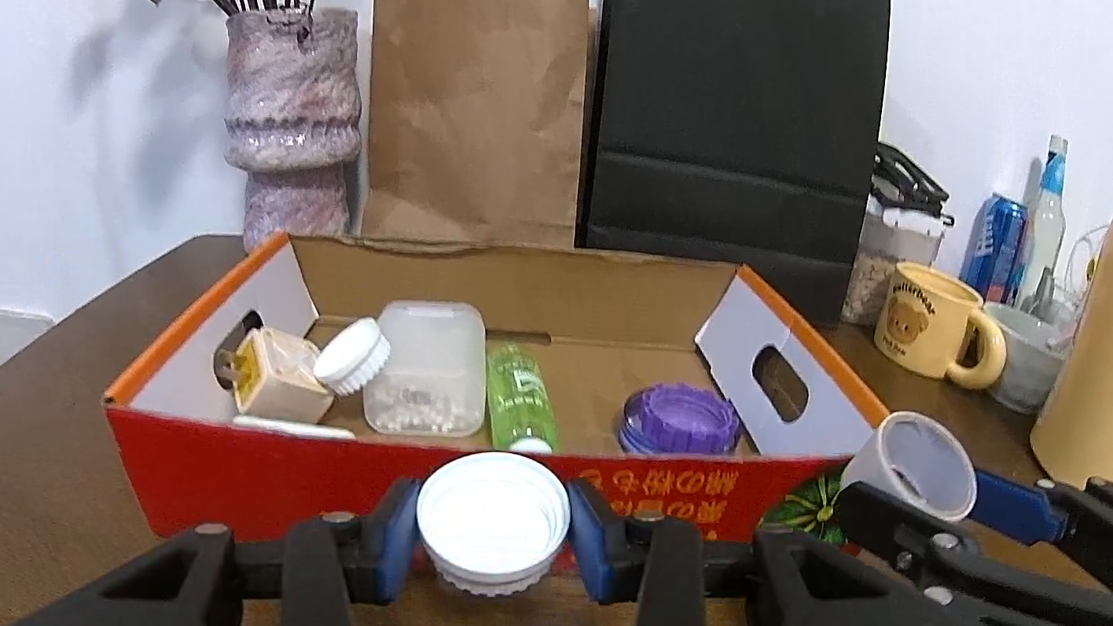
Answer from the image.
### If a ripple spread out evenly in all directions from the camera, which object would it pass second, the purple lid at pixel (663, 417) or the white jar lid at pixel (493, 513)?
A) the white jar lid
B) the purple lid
B

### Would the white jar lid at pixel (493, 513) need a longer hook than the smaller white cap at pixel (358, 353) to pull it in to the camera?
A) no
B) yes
A

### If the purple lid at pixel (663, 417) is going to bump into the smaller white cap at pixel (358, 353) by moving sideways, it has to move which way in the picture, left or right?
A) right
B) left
B

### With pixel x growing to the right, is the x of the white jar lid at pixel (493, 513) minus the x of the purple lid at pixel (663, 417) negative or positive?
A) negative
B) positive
A

